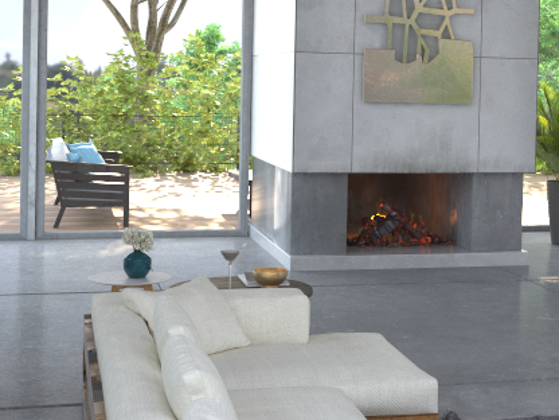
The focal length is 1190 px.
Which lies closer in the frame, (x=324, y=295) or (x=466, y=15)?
(x=324, y=295)

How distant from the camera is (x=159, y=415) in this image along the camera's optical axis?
3.55 meters

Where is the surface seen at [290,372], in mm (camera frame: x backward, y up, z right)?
(-4972, -658, 52)

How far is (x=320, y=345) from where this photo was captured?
17.8 ft

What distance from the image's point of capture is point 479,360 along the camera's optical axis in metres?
6.49

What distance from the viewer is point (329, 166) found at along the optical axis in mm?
9415

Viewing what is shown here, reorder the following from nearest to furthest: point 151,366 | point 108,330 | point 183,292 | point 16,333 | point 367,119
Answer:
point 151,366 → point 108,330 → point 183,292 → point 16,333 → point 367,119

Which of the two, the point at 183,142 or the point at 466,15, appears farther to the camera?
the point at 183,142

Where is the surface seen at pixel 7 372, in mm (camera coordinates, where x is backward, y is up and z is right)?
(-6280, -802, -1350)

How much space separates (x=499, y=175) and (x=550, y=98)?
4.85 ft

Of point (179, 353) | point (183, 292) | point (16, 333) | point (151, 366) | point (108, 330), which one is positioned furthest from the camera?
point (16, 333)

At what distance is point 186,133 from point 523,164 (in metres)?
3.33

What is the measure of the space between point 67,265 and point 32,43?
239 centimetres

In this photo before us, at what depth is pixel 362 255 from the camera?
9.57 metres

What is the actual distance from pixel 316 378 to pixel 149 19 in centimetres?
684

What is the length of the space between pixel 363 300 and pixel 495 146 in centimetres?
217

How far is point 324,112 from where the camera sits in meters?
9.36

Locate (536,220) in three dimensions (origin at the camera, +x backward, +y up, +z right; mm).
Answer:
(-12068, -113, 2632)

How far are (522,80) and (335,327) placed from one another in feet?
10.9

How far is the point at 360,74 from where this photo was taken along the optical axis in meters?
9.38

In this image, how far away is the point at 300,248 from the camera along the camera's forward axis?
9580 mm

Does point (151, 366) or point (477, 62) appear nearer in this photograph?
point (151, 366)

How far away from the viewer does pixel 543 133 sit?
1130 centimetres
